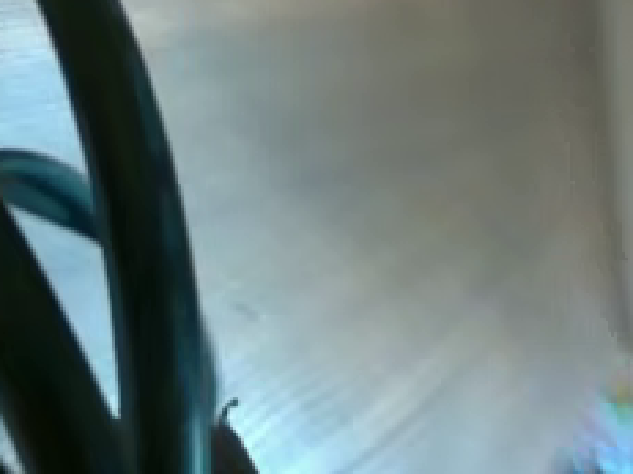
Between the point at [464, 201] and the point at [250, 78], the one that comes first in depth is the point at [250, 78].
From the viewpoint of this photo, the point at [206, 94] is 0.382 m away.
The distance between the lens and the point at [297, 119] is 0.440 m.
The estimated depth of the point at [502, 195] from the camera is 0.658 m.
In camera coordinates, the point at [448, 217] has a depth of 0.586 m.
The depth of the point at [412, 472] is 0.558 m.
